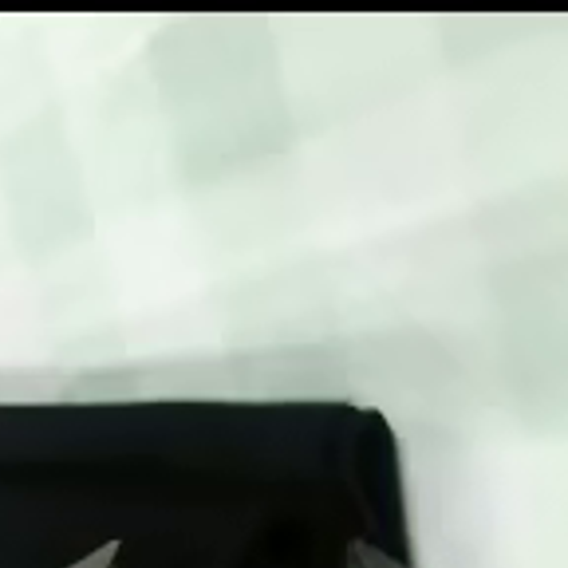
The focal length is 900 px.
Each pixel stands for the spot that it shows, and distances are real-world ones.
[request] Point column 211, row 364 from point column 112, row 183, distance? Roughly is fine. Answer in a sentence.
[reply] Point column 112, row 183 lies at a distance from point column 211, row 364 of about 0.06 meters.
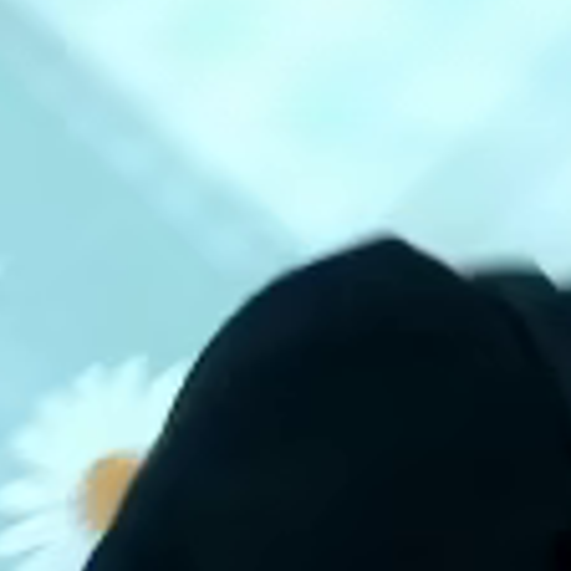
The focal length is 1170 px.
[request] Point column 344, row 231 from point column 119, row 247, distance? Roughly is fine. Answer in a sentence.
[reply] Point column 119, row 247 lies at a distance from point column 344, row 231 of about 0.11 meters.
